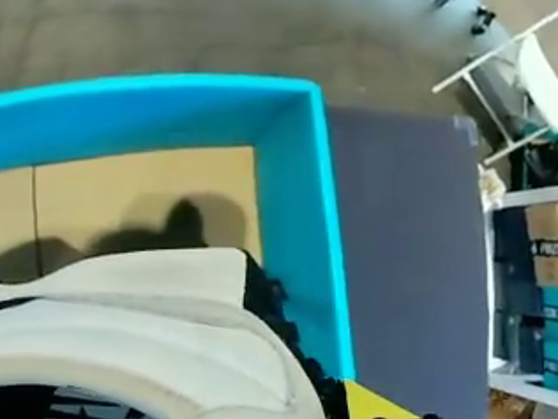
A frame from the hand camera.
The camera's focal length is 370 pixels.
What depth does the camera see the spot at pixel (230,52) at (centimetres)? Roughly 118.6 centimeters
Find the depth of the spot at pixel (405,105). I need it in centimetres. Roughly 141.3 centimeters
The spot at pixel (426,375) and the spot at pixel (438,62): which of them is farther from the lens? The spot at pixel (438,62)
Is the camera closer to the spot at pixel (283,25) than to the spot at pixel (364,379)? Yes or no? No
